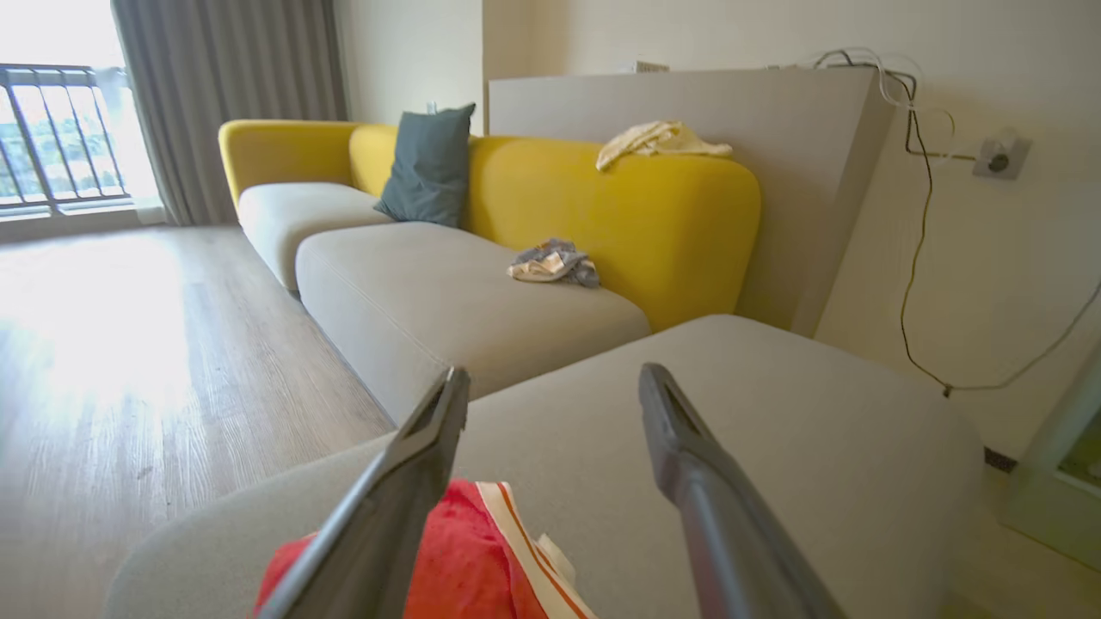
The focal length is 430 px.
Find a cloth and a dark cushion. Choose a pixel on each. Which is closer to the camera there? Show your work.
Cloth: at (548, 263), depth ≈ 96.5 cm
Dark cushion: at (430, 173), depth ≈ 140.5 cm
Comparison: 96.5 < 140.5
Closer: cloth
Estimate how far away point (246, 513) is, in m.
0.420
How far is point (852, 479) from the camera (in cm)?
47.5
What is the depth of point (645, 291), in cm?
95.9
